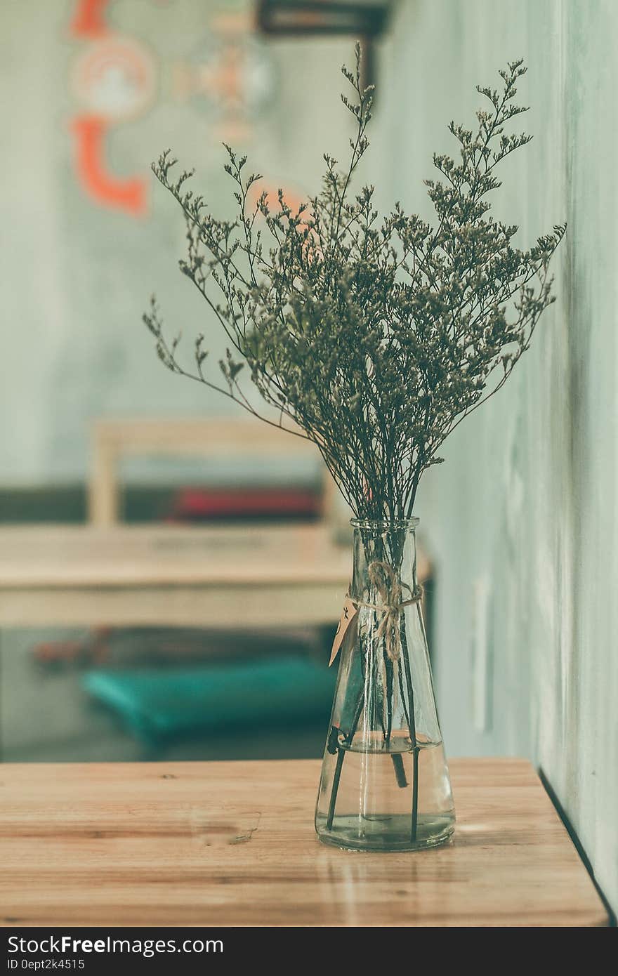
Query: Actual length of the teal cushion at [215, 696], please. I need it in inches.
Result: 15.9 in
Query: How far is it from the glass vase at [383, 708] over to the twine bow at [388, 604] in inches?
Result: 2.6 in
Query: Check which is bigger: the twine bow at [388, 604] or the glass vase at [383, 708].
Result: the glass vase
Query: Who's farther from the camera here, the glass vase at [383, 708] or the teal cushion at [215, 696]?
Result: the teal cushion
